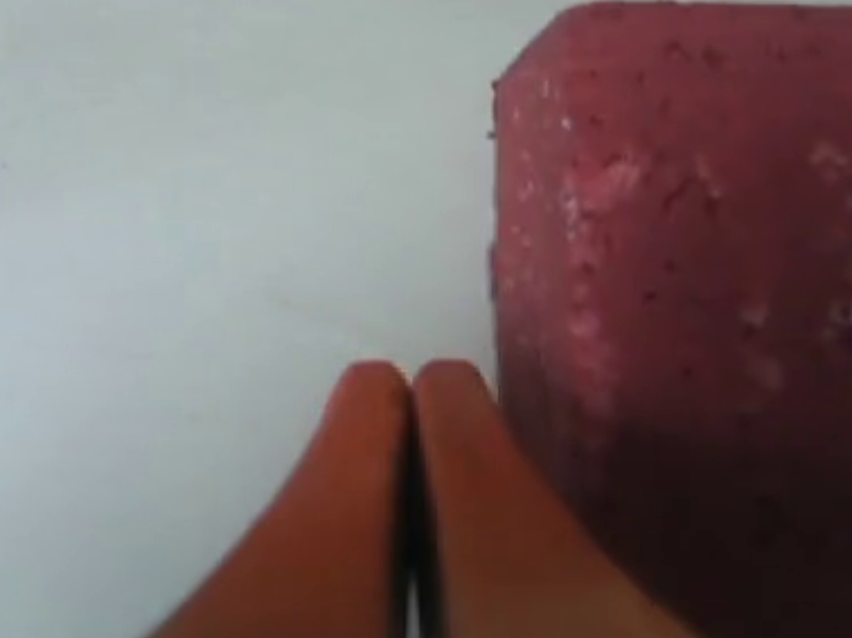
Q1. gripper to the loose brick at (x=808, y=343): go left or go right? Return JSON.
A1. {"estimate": "right"}

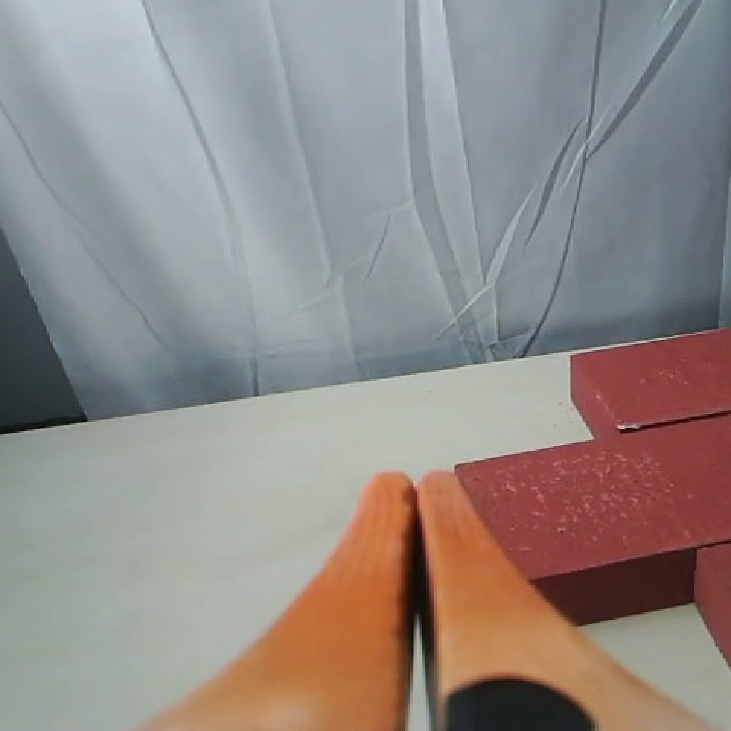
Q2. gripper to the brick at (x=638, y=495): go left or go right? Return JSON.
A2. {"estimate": "right"}

